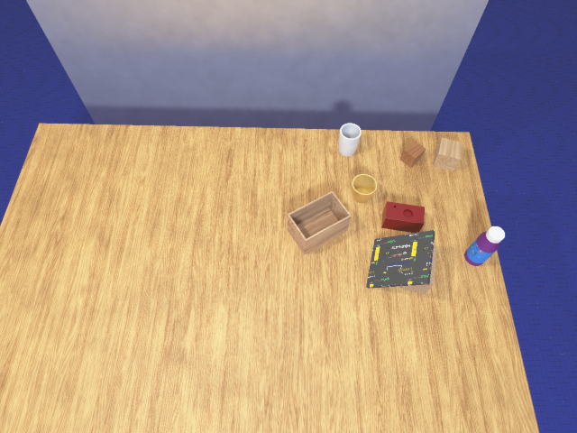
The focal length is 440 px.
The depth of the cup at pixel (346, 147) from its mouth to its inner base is 0.060 m.
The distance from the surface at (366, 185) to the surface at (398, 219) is 0.118 m.
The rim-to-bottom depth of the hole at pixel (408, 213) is 0.007 m.
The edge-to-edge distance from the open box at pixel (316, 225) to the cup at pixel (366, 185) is 0.050 m.
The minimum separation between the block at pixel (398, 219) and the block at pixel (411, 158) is 0.130 m.
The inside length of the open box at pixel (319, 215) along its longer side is 0.105 m.
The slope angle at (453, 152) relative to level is 1°.
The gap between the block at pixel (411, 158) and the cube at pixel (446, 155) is 0.028 m.
